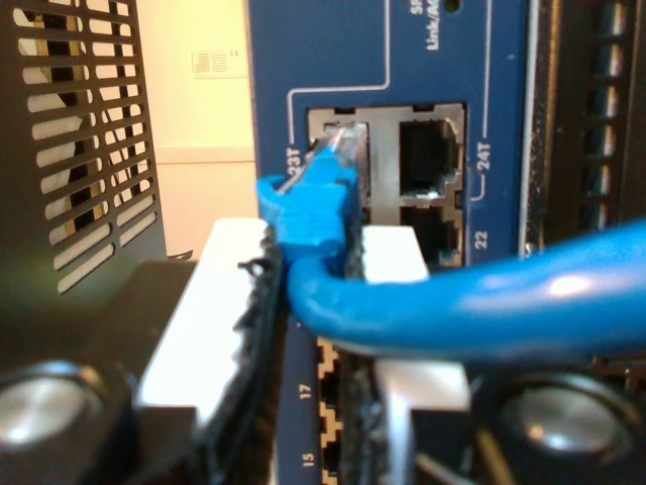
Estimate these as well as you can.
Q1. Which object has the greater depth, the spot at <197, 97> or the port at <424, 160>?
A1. The spot at <197, 97> is further away.

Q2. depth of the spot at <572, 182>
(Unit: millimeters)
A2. I'd estimate 94 mm.

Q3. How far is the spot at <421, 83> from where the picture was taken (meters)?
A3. I'd estimate 0.102 m.

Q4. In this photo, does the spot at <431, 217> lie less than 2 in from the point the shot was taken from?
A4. no

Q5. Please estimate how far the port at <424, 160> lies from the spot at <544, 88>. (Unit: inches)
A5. Roughly 0.9 in in a straight line.

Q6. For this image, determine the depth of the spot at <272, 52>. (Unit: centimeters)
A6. 10.1 cm, roughly.

